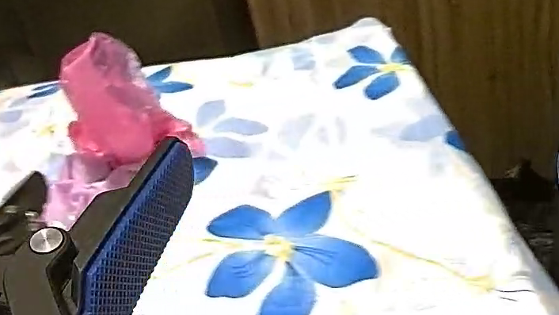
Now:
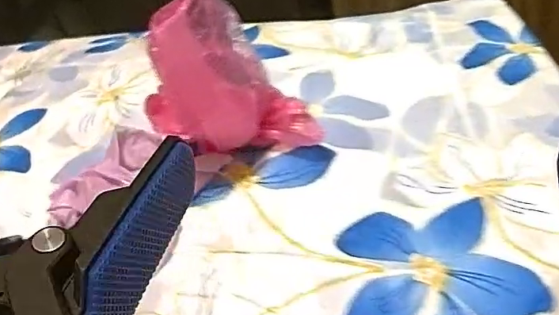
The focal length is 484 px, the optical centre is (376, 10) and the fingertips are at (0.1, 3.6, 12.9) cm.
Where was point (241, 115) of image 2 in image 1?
[138, 135]
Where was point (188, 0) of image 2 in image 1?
[91, 44]
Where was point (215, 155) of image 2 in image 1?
[123, 167]
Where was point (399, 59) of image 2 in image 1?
[283, 84]
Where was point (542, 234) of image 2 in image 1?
[377, 218]
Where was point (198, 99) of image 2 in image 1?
[104, 123]
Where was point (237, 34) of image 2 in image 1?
[136, 71]
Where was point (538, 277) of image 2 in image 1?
[367, 252]
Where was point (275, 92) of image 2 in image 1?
[167, 115]
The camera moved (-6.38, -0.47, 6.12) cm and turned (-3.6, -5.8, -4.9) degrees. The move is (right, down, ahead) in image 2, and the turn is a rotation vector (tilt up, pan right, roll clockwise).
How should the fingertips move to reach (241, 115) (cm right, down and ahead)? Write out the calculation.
In image 1: (138, 135)
Lens distortion: too large to triangulate
Depth: about 24.5 cm
Right of the camera: about -7.2 cm
Down from the camera: about 5.6 cm
Offset = (right, down, depth) - fingertips = (-7.2, 5.6, 24.5) - (0.1, 3.6, 12.9) = (-7.3, 2.0, 11.6) cm
Between the fingers? no
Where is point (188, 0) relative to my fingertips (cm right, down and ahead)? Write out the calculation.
In image 1: (91, 44)
Lens distortion: too large to triangulate
Depth: about 22.9 cm
Right of the camera: about -9.4 cm
Down from the camera: about -0.5 cm
Offset = (right, down, depth) - fingertips = (-9.4, -0.5, 22.9) - (0.1, 3.6, 12.9) = (-9.5, -4.1, 10.0) cm
Between the fingers? no
